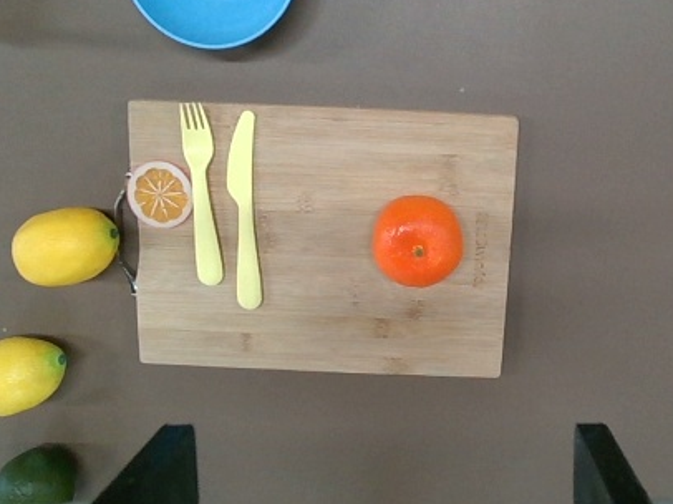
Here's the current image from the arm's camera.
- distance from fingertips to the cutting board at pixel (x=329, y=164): 40 centimetres.
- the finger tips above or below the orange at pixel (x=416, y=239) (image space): Below.
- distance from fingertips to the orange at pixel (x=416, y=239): 34 centimetres.
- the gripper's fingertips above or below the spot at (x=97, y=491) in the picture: Above.
